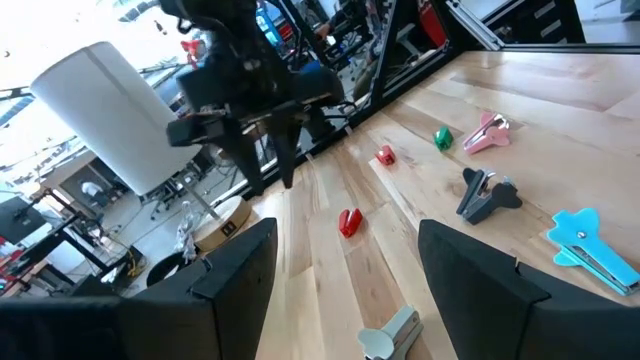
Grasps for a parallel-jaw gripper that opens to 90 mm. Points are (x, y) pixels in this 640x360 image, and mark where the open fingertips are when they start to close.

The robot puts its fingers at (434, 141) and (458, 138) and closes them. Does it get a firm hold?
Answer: Yes

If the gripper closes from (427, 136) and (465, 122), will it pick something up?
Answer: No

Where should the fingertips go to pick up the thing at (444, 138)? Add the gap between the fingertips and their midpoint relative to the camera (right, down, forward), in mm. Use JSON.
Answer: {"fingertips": [[430, 146], [459, 137]], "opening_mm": 41, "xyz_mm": [173, -59, 458]}

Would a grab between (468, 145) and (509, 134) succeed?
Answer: No

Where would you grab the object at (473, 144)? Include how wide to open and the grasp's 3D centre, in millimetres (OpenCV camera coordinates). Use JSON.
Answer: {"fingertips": [[505, 150], [510, 120]], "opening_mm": 63, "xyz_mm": [220, -58, 380]}

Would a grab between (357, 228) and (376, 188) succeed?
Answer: No

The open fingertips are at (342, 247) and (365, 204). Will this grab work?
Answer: Yes

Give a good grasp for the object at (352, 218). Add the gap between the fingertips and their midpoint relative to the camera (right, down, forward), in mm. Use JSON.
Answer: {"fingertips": [[335, 228], [365, 223]], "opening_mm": 50, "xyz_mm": [37, 57, 435]}

